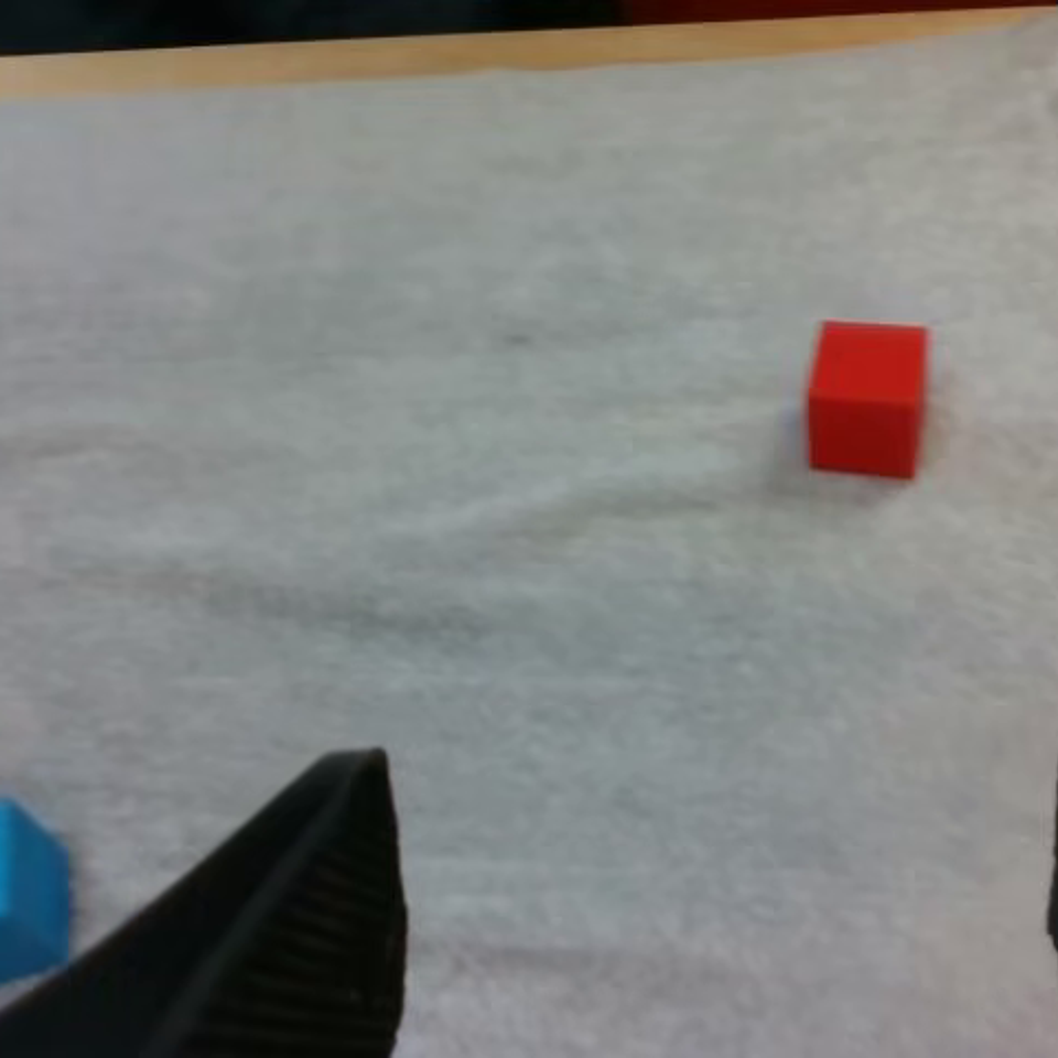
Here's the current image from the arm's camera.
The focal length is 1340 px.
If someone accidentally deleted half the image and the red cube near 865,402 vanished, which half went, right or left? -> Right
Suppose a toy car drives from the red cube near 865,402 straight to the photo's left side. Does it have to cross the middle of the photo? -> Yes
